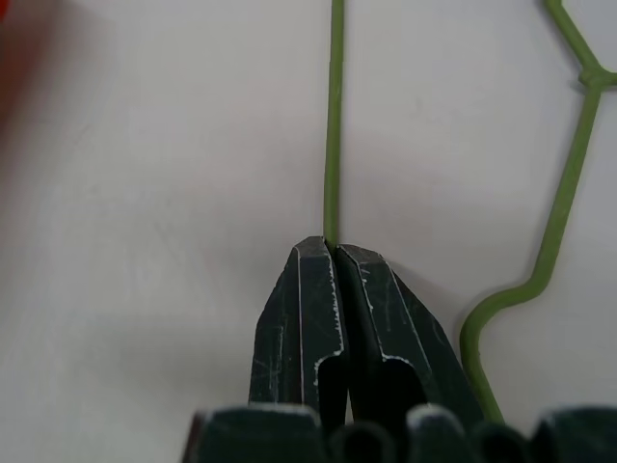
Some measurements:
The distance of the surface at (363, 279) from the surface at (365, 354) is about 1.4 centimeters.
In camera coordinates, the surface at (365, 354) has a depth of 6.1 centimeters.
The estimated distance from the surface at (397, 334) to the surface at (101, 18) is 14.0 centimeters.
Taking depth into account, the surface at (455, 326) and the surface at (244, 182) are 6.9 centimeters apart.
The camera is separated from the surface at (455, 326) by 9.4 centimeters.
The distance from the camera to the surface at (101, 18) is 12.9 centimeters.
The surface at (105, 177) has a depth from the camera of 11.4 centimeters.
